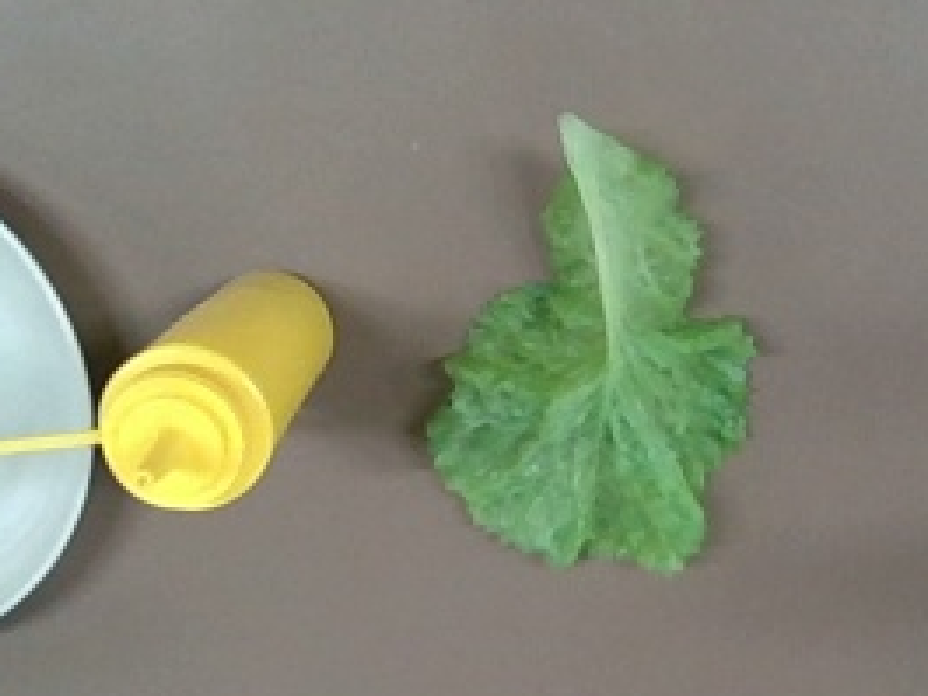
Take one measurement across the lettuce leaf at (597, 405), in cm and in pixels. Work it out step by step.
Physical span ≈ 14.0 cm
Endpoints: (528, 550), (688, 216)
Apparent span = √((688 − 528)² + (550 − 216)²) = 370 px
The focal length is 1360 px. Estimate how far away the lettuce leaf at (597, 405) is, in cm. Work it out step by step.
Distance from the camera = focal length × physical span ÷ apparent span = 1360 × 14.0 ÷ 370 = 51.5 cm
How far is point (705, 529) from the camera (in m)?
0.530
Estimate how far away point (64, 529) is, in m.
0.499
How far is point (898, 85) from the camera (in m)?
0.481
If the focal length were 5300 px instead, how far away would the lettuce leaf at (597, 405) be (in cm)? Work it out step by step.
Distance from the camera = focal length × physical span ÷ apparent span = 5300 × 14.0 ÷ 370 = 200.5 cm
